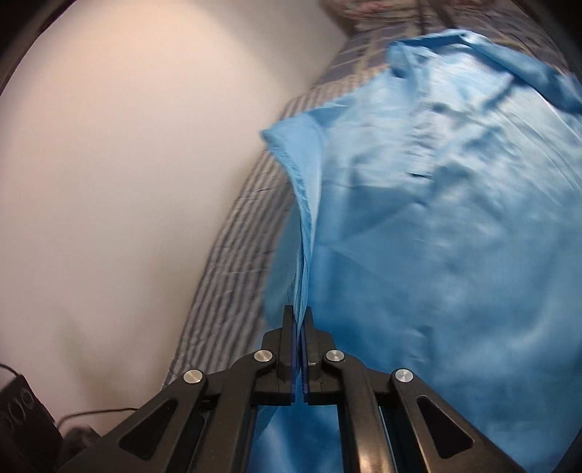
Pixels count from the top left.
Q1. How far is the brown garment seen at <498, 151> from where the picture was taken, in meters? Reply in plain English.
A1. I don't see any brown garment in this image.

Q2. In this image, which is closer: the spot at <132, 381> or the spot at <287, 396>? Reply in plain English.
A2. Between the spot at <132, 381> and the spot at <287, 396>, the one closer to the camera is the spot at <287, 396>.

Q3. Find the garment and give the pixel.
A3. <437, 218>

